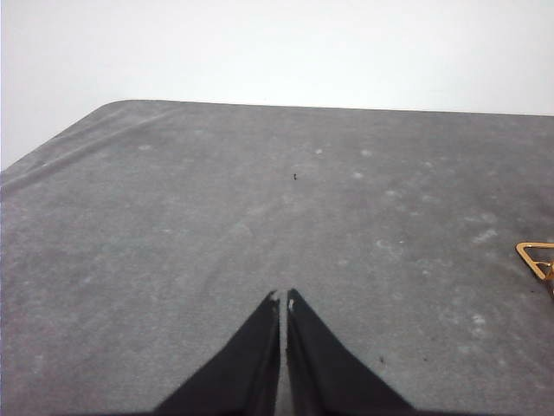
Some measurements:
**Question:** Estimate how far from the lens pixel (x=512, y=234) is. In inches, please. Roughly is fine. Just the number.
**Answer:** 15

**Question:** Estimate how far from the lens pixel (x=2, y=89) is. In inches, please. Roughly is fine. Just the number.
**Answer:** 28

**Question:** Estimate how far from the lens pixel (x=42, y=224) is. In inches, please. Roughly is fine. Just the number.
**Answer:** 15

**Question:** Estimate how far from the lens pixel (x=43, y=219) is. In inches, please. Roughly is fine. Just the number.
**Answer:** 15

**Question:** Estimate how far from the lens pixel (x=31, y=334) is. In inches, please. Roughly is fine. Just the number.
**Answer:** 11

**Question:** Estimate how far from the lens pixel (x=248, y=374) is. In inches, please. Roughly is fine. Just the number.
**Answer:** 3

